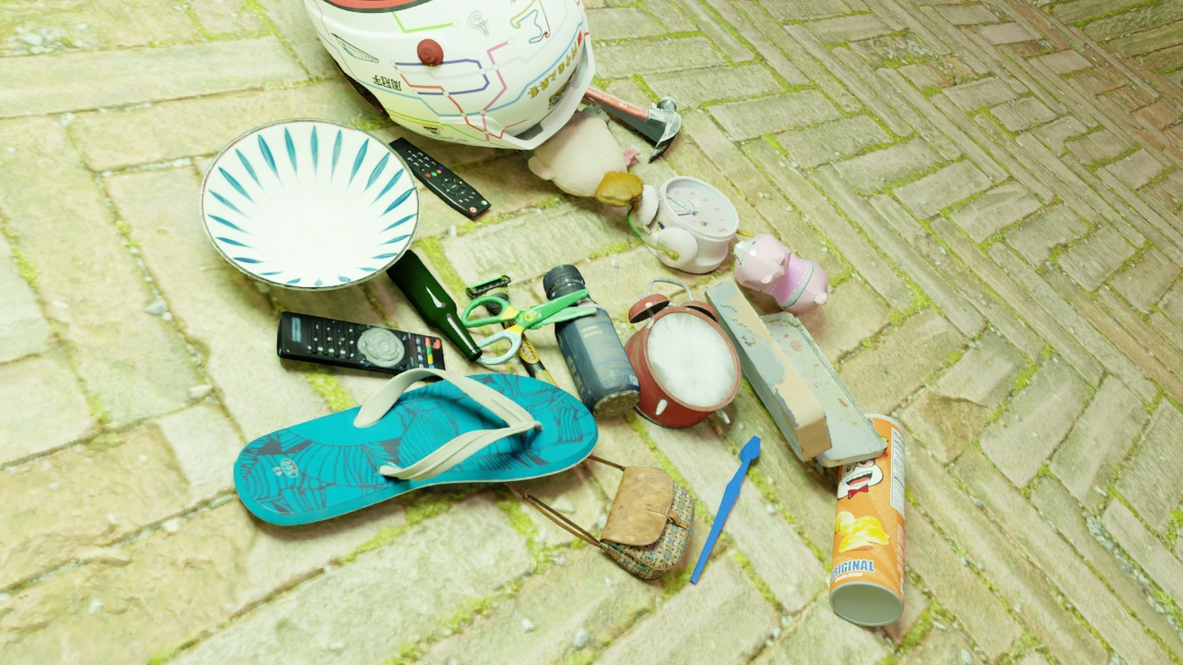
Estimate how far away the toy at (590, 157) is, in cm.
97.6
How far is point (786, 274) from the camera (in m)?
0.918
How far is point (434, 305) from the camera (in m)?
0.754
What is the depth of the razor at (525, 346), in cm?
79.6
